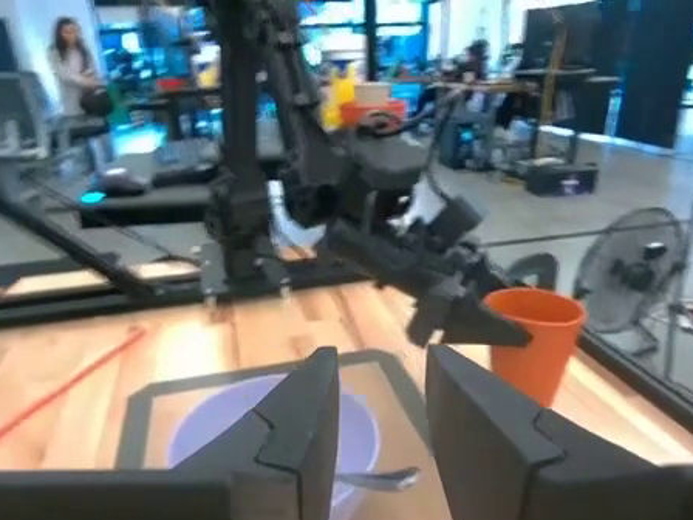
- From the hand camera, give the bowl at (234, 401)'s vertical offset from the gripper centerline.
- 18.0 centimetres down
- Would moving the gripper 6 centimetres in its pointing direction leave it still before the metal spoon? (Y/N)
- Y
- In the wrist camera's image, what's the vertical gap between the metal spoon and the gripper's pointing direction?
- 15.2 centimetres down
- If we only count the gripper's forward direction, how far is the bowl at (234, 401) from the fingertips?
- Approximately 25.3 centimetres
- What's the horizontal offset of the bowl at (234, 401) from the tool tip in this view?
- 9.6 centimetres to the left
